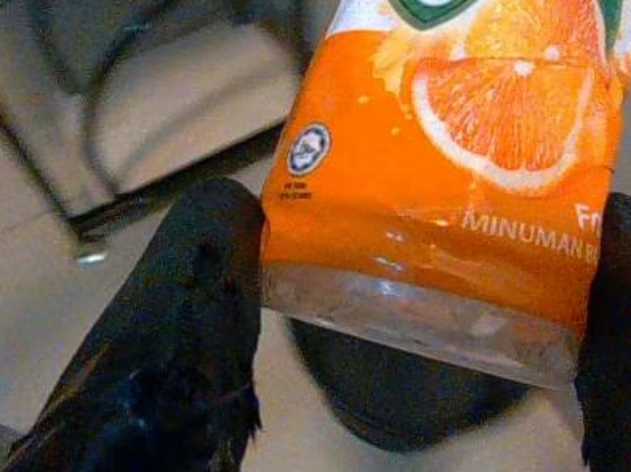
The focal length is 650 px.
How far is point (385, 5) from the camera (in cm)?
9.7
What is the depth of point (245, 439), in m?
0.077
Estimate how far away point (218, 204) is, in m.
0.090
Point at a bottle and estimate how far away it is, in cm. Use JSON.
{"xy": [436, 191], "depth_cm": 8.3}
